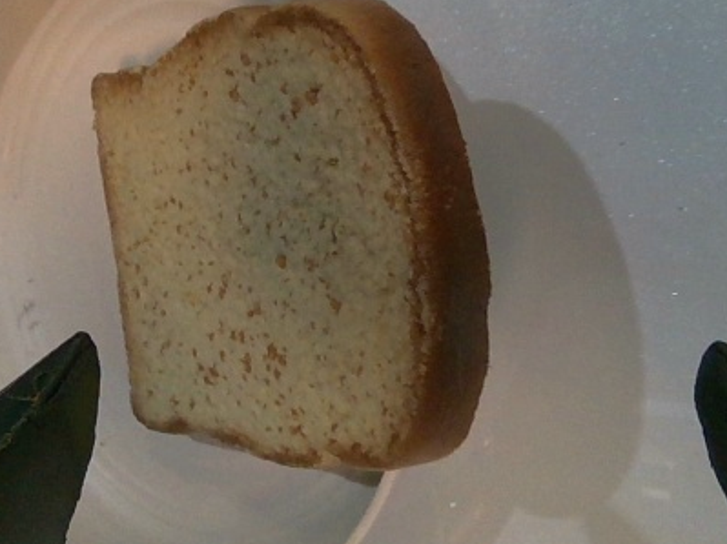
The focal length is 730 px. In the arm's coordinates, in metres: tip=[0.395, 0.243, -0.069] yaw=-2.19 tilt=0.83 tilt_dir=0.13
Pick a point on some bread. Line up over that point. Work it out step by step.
Bread: pixel (294, 210)
Where the gripper would land: (592, 314)
Gap right in the image ~ -0.046 m
Gap up in the image ~ 0.024 m
Image right, in the arm's axes = (cos(yaw), sin(yaw)) = (cos(-2.19), sin(-2.19)) = (-0.580, -0.814)
Image up, in the arm's axes = (-sin(yaw), cos(yaw)) = (0.814, -0.580)
Move = gap right * image right + gap up * image up = -0.046 * (-0.580, -0.814) + 0.024 * (0.814, -0.580) = (0.046, 0.024) m
New position = tip + move = (0.395, 0.243) + (0.046, 0.024) = (0.441, 0.267) m
Length of the move = sqrt(0.046**2 + 0.024**2) = 0.052 m
Lined up before moving (within 0.02 m)? 0.052 >= 0.02, so no
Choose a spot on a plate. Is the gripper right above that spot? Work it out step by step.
Plate: pixel (204, 533)
Where the gripper would land: (592, 314)
Gap right in the image ~ -0.119 m
Gap up in the image ~ -0.078 m
Image right, in the arm's axes = (cos(yaw), sin(yaw)) = (cos(-2.19), sin(-2.19)) = (-0.580, -0.814)
Image up, in the arm's axes = (-sin(yaw), cos(yaw)) = (0.814, -0.580)
Move = gap right * image right + gap up * image up = -0.119 * (-0.580, -0.814) + (-0.078) * (0.814, -0.580) = (0.006, 0.142) m
New position = tip + move = (0.395, 0.243) + (0.006, 0.142) = (0.401, 0.385) m
Length of the move = sqrt(0.006**2 + 0.142**2) = 0.142 m
Lined up (within 0.02 m)? 0.142 >= 0.02, so no
